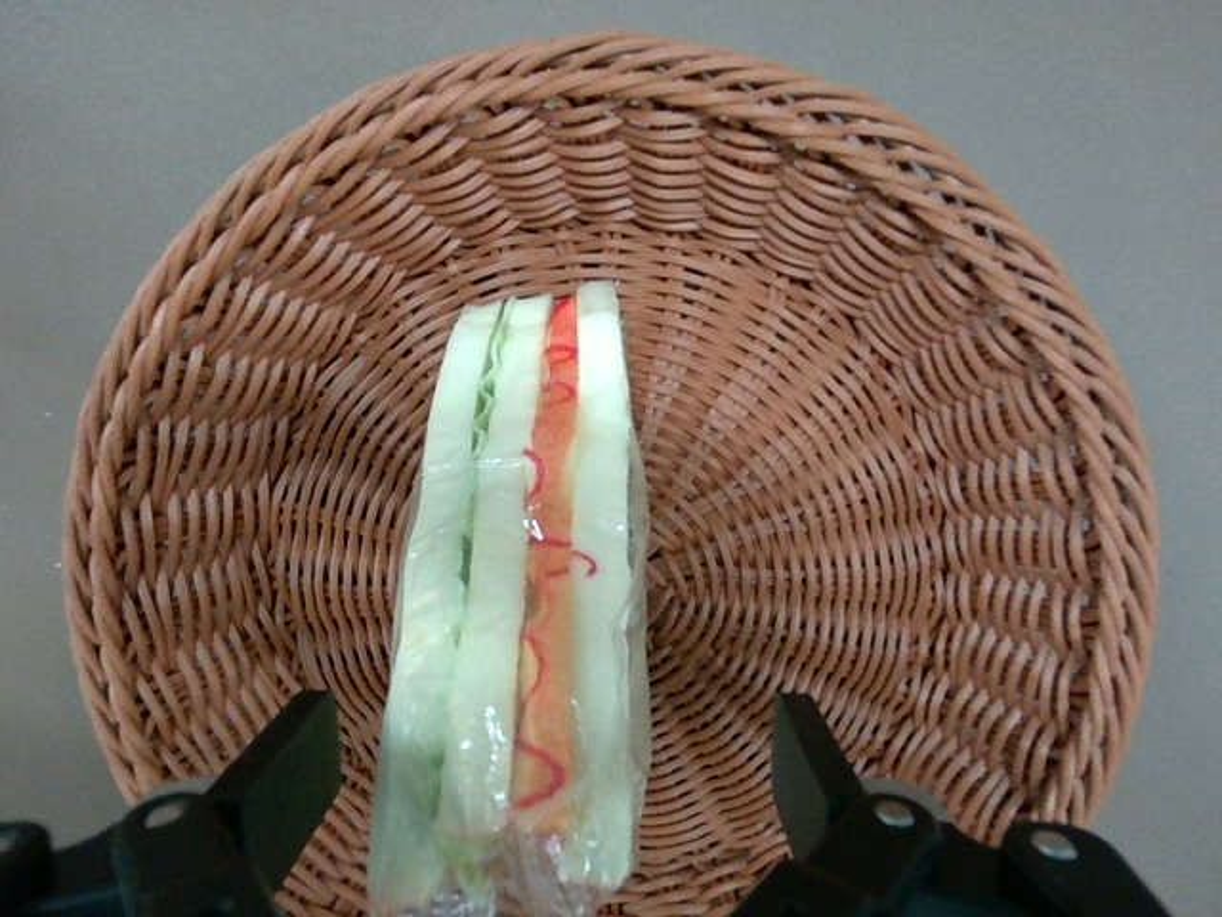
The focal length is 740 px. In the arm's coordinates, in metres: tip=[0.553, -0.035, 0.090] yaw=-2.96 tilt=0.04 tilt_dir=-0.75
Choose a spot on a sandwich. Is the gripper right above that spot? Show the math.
Sandwich: pixel (522, 612)
Going straight down, the gripper lands at: (561, 705)
Error right in the image ≈ -0.007 m
Error up in the image ≈ 0.025 m
Image right, in the arm's axes = (cos(yaw), sin(yaw)) = (cos(-2.96), sin(-2.96)) = (-0.984, -0.181)
Image up, in the arm's axes = (-sin(yaw), cos(yaw)) = (0.181, -0.984)
Move = error right × image right + error up × image up = -0.007 × (-0.984, -0.181) + 0.025 × (0.181, -0.984) = (0.011, -0.023) m
New position = tip + move = (0.553, -0.035) + (0.011, -0.023) = (0.564, -0.058) m
Length of the move = √(0.011² + (-0.023)²) = 0.025 m
Lined up (within 0.02 m)? 0.025 ≥ 0.02, so no
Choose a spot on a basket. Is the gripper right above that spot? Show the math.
Basket: pixel (917, 419)
Going straight down, the gripper lands at: (561, 705)
Error right in the image ≈ 0.105 m
Error up in the image ≈ 0.057 m
Image right, in the arm's axes = (cos(yaw), sin(yaw)) = (cos(-2.96), sin(-2.96)) = (-0.984, -0.181)
Image up, in the arm's axes = (-sin(yaw), cos(yaw)) = (0.181, -0.984)
Move = error right × image right + error up × image up = 0.105 × (-0.984, -0.181) + 0.057 × (0.181, -0.984) = (-0.093, -0.075) m
New position = tip + move = (0.553, -0.035) + (-0.093, -0.075) = (0.460, -0.110) m
Length of the move = √((-0.093)² + (-0.075)²) = 0.119 m
Lined up (within 0.02 m)? 0.119 ≥ 0.02, so no
